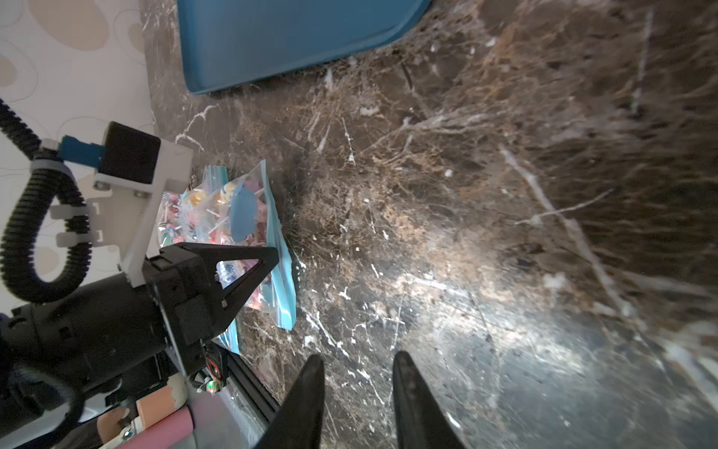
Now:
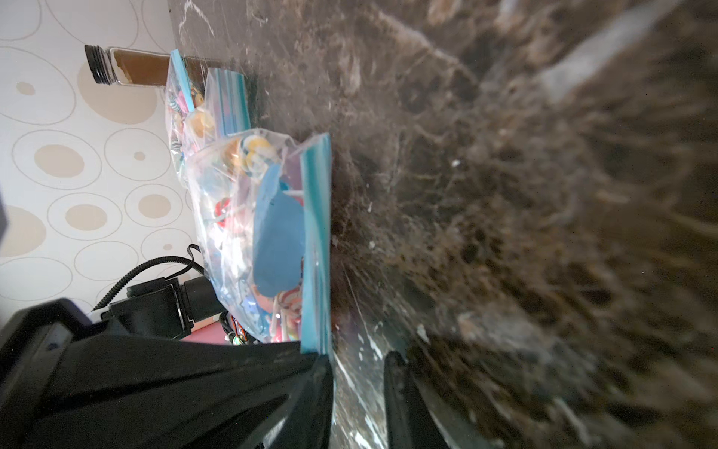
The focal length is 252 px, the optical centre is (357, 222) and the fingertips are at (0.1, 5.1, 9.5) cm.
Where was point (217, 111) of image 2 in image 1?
[210, 186]
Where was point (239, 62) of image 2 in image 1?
[223, 161]
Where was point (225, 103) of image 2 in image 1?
[214, 181]
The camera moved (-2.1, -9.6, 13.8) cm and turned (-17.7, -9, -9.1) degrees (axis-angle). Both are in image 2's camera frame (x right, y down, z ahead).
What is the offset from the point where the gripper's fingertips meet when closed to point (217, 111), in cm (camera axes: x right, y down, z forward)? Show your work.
Match in image 1: (210, 186)
Lens distortion: small
Corrected for the turn = (210, 186) rotated by (17.7, 9, 9.1) degrees = (260, 85)
Parallax in x = 260 − 217 = 43 px
Pixels from centre = 260 − 357 = -97 px
Depth = (focal length × move right − pixels from centre × move ahead) / parallax = (252 × (-2.1) − (-97) × 13.8) / 43 = (-529.2 − (-1338.6)) / 43 = 809.4 / 43 = 18.8 cm
Right of the camera ≈ -10.4 cm
Down from the camera ≈ -7.8 cm
Offset = (right, down, depth) − fingertips = (-10.4, -7.8, 18.8) − (0.1, 5.1, 9.5) = (-10.5, -12.9, 9.3) cm
Between the fingers? no
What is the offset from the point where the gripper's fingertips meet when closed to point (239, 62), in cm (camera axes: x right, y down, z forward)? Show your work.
Match in image 1: (223, 161)
Lens distortion: small
Corrected for the turn = (223, 161) rotated by (17.7, 9, 9.1) degrees = (273, 57)
Parallax in x = 273 − 239 = 34 px
Pixels from centre = 273 − 357 = -84 px
Depth = (focal length × move right − pixels from centre × move ahead) / parallax = (252 × (-2.1) − (-84) × 13.8) / 34 = (-529.2 − (-1159.2)) / 34 = 630 / 34 = 18.5 cm
Right of the camera ≈ -8.7 cm
Down from the camera ≈ -11.0 cm
Offset = (right, down, depth) − fingertips = (-8.7, -11.0, 18.5) − (0.1, 5.1, 9.5) = (-8.8, -16.1, 9.0) cm
Between the fingers? no
